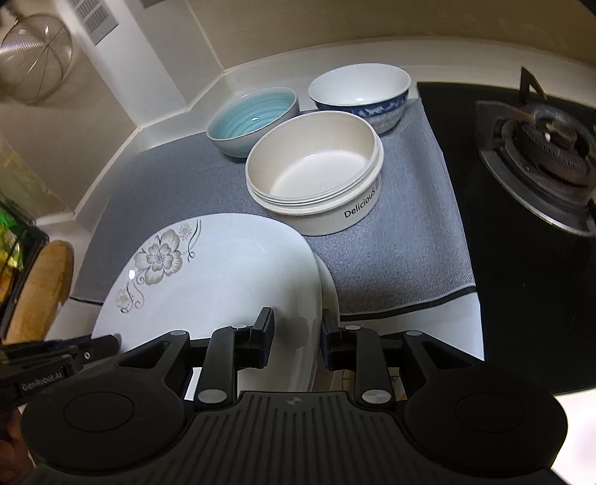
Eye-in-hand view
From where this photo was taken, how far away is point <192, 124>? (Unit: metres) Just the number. 0.438
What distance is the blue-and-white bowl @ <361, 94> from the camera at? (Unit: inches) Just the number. 12.0
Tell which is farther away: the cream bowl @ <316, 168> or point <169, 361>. cream bowl @ <316, 168>
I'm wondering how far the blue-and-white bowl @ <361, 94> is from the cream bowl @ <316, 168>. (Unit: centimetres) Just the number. 12.8
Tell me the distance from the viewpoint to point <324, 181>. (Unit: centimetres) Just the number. 27.2
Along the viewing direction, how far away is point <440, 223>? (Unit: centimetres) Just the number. 19.2
